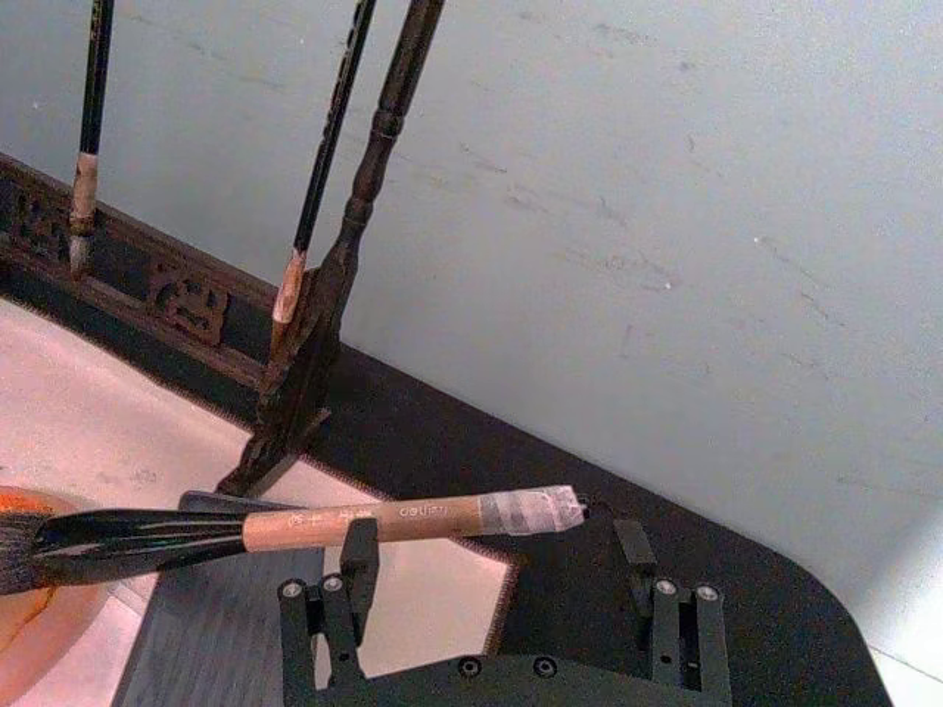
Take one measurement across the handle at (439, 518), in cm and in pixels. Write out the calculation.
True size ≈ 11.2 cm
Endpoints: (242, 536), (582, 506)
Apparent size = √((582 − 242)² + (536 − 506)²) = 341 px
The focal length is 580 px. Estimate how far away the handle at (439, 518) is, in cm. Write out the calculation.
Depth = focal length × true size ÷ apparent size = 580 × 11.2 ÷ 341 = 19.0 cm
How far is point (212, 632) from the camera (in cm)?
19.6
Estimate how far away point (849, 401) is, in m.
0.404
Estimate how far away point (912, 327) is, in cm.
37.8
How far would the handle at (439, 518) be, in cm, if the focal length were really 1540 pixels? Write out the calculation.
Depth = focal length × true size ÷ apparent size = 1540 × 11.2 ÷ 341 = 50.6 cm
